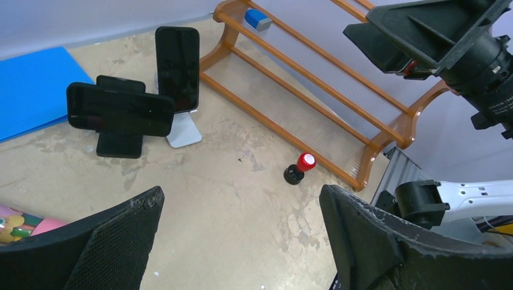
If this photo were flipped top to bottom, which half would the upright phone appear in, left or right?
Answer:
left
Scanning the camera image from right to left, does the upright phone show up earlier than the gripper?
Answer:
no
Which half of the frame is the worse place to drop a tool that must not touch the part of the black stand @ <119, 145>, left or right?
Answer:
left
